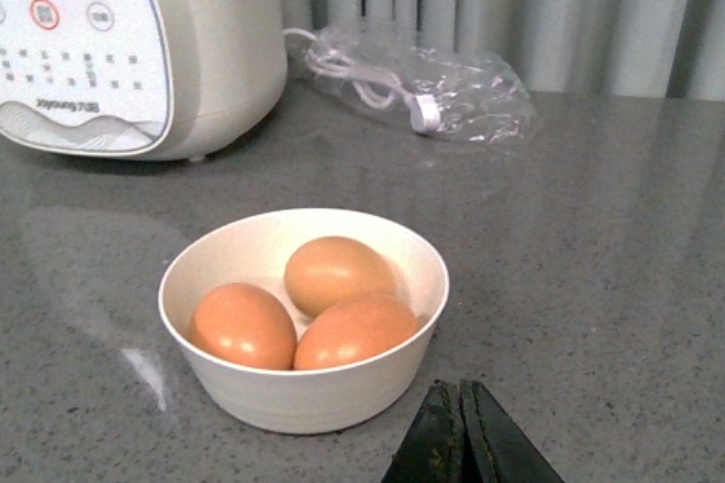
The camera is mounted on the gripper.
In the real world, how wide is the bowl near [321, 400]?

Probably around 108 mm.

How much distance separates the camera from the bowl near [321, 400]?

The bowl near [321, 400] sits about 221 mm away.

